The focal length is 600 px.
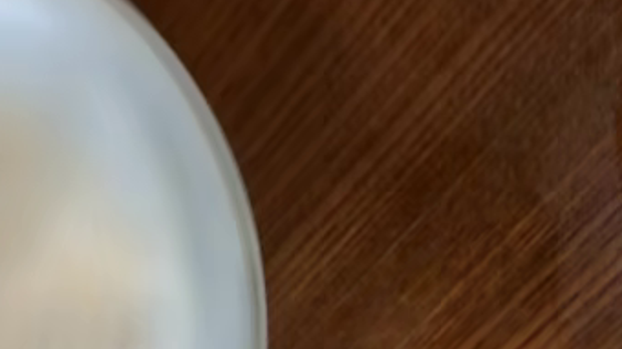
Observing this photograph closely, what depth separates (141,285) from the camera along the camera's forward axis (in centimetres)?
14.2

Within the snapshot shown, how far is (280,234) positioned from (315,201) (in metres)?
0.012

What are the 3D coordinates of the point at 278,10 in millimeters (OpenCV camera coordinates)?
(-8, -41, 148)

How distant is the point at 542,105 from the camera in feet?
0.462

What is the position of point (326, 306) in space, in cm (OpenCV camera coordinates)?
(0.3, 3.1, 14.4)

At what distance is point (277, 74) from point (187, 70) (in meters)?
0.023

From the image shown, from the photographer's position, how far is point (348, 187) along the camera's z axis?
144mm

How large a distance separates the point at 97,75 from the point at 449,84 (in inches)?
3.27

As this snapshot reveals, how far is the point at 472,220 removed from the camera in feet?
0.464

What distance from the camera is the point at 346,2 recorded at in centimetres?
14.6

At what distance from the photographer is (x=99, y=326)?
0.468 ft

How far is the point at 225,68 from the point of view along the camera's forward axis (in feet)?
0.488

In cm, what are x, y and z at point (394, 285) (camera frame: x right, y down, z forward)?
(1.8, 2.6, 14.3)

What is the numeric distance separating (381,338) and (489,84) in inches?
2.47

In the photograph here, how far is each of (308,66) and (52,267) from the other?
0.271ft

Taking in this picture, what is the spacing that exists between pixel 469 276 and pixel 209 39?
84mm

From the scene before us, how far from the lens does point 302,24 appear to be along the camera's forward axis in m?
0.147

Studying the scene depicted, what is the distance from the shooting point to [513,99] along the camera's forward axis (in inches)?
5.57
